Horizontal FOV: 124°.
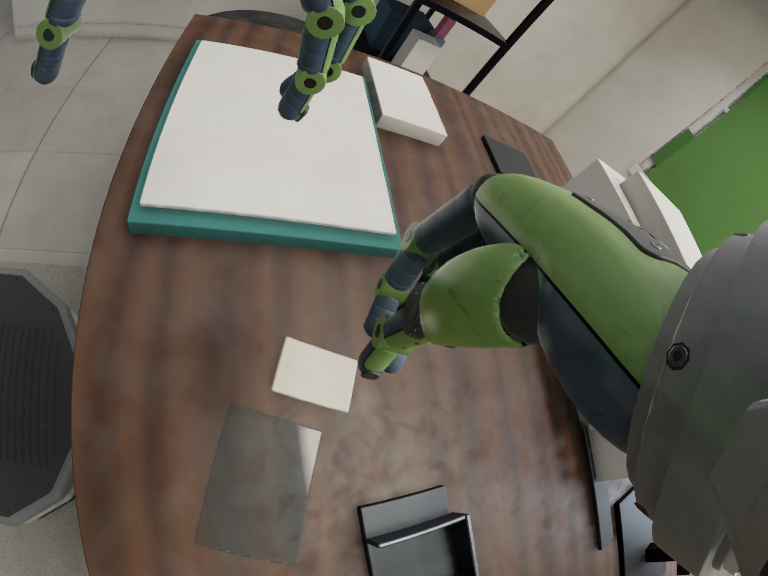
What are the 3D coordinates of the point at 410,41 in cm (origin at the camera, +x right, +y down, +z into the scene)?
(9.8, -91.5, 109.6)

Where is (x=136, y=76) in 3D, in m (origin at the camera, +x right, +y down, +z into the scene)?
(-1.212, -1.036, 1.221)

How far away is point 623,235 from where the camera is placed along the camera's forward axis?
6.3 centimetres

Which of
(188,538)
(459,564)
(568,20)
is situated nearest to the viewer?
(188,538)

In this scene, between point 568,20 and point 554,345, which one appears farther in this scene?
point 568,20

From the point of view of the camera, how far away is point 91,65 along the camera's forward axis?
3.639 ft

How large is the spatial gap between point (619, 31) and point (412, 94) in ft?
8.066

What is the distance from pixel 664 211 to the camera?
1.267 feet

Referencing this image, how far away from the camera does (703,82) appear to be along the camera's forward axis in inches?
53.28

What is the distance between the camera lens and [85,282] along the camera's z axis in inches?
8.91

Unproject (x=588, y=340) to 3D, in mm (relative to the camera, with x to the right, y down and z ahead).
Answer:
(37, 9, 56)

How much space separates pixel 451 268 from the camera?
0.321 ft

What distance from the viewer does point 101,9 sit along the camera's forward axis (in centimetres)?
105.5

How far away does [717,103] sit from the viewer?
1.308 meters

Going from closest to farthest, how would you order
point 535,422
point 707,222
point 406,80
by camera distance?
point 535,422, point 406,80, point 707,222

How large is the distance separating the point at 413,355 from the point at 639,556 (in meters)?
0.569

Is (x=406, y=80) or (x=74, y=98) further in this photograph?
(x=74, y=98)

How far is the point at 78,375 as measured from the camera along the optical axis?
7.77 inches

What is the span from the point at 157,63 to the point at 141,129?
166.7 centimetres

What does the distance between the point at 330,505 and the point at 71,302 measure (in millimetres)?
1065

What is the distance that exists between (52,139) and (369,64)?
1.402 m

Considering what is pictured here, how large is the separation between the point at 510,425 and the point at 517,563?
170 mm

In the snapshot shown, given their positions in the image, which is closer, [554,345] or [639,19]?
[554,345]
